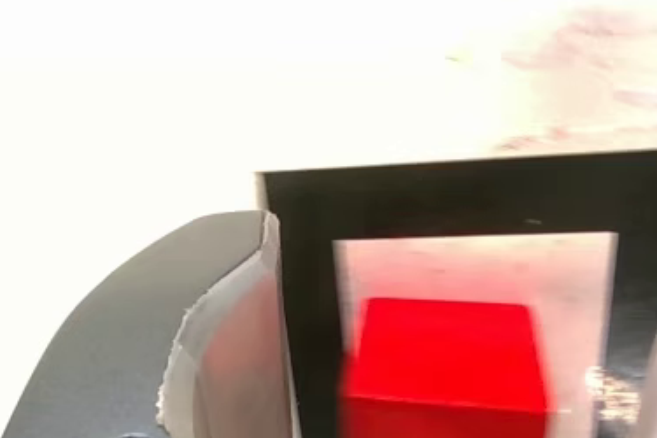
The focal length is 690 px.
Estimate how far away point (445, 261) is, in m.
0.163
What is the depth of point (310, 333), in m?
0.180
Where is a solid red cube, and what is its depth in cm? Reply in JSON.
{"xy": [442, 403], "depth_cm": 13.6}
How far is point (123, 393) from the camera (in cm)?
7.8
